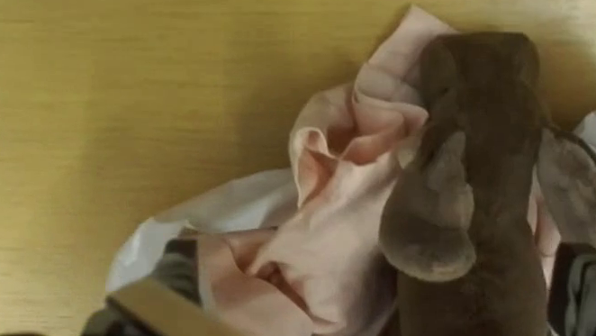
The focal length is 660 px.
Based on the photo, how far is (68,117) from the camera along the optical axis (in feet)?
1.044

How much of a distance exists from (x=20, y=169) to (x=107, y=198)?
0.047 metres

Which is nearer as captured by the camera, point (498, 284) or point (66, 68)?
point (498, 284)

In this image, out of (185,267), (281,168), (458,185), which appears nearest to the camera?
(185,267)

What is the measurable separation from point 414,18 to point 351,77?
0.038m

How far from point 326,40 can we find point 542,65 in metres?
0.097

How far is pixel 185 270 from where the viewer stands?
5.36 inches

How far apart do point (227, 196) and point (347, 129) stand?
0.061 meters

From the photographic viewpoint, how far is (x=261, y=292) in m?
0.292

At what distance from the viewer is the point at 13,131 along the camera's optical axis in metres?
0.322

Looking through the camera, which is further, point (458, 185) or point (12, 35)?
point (12, 35)

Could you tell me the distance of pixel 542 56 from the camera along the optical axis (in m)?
0.304

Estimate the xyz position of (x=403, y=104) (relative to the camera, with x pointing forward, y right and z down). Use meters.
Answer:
(0.270, 0.042, -0.026)

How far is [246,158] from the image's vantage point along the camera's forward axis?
32.5 cm

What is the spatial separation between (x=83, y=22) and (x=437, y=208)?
182 mm

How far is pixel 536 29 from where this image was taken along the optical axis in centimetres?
30.0

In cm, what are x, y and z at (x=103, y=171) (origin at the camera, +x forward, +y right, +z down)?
(32.9, -9.9, 0.2)

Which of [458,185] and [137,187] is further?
[137,187]

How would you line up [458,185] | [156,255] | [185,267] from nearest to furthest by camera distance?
[185,267] → [458,185] → [156,255]

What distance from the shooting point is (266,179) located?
0.298 m

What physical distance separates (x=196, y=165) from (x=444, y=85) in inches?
4.99

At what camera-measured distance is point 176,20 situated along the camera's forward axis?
300 millimetres

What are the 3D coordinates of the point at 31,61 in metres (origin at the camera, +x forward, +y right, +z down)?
(0.308, -0.127, -0.051)
